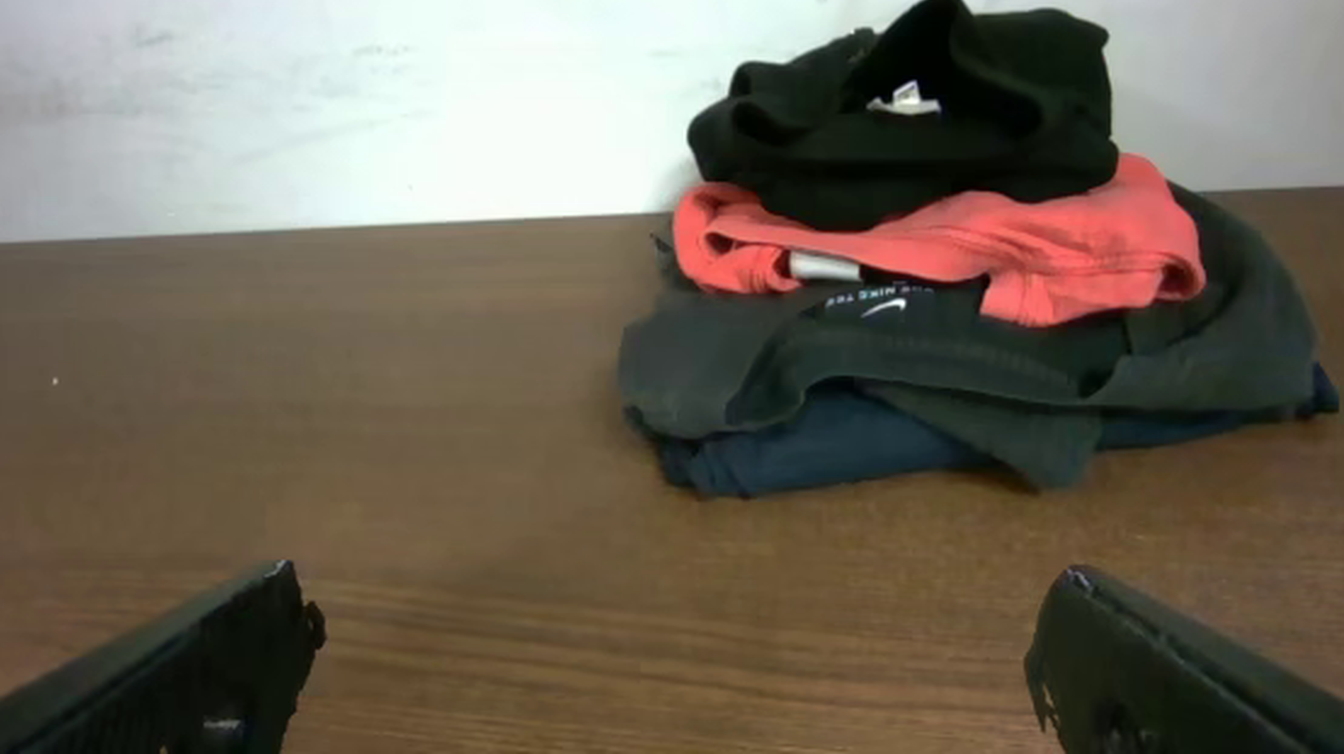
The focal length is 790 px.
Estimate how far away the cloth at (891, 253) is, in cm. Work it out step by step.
Actual size ≈ 21.1 cm
Opposite edges: (683, 268), (1194, 233)
Apparent size = √((1194 - 683)² + (268 - 233)²) = 512 px
Distance = focal length × actual size / apparent size = 790 × 21.1 / 512 = 32.6 cm
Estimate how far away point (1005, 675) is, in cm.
26.5
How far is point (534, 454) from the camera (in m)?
0.394
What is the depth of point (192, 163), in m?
0.685
